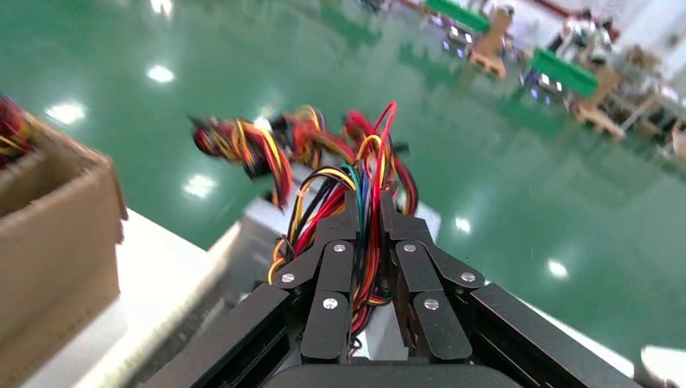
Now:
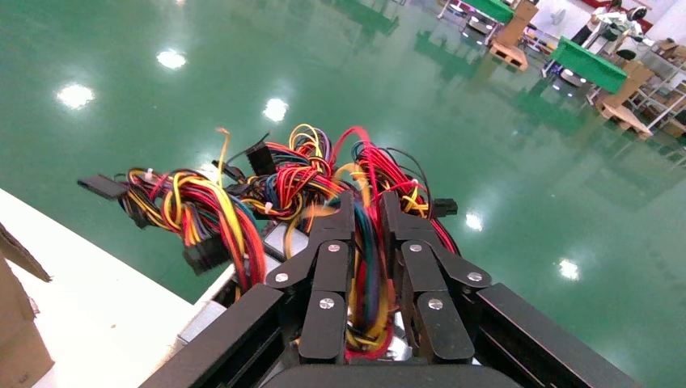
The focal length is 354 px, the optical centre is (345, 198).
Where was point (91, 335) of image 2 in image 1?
[146, 279]
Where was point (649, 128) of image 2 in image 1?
[623, 130]
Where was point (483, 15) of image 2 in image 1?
[462, 27]
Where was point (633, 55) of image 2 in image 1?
[603, 61]
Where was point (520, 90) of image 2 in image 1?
[500, 96]
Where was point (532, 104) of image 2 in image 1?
[512, 110]
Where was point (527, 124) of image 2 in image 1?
[508, 129]
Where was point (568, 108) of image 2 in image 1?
[546, 113]
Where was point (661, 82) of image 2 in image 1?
[631, 85]
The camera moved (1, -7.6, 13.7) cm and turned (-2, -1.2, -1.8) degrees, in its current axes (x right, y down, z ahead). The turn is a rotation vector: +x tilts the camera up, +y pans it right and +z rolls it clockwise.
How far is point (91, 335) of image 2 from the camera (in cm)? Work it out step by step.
Same point in image 1: (146, 279)
Lens distortion: small
Corrected for the turn = (146, 279) rotated by (2, 1.2, 1.8) degrees = (155, 259)
Disparity in y = 259 − 335 = -76 px
Pixels from centre = 259 − 198 = 61 px
Depth = (focal length × move down − pixels from centre × move ahead) / disparity = (354 × (-7.6) − 61 × 13.7) / (-76) = (-2690.4 − 835.7) / (-76) = -3526.1 / (-76) = 46.4 cm
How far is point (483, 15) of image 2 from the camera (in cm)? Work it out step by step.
Same point in image 1: (462, 27)
Lens distortion: small
Corrected for the turn = (462, 27) rotated by (2, 1.2, 1.8) degrees = (478, 14)
Disparity in x = 478 − 483 = -5 px, too small to triangulate
Estimated depth ≈ 323.2 cm
